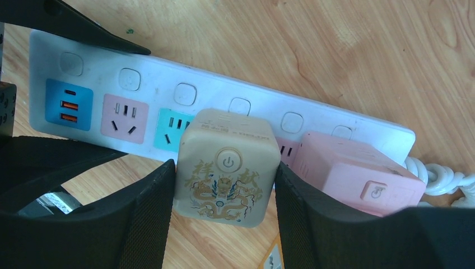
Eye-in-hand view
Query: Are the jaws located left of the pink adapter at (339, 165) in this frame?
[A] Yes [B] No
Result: [A]
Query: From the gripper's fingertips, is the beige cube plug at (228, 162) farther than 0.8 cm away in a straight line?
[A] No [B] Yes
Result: [B]
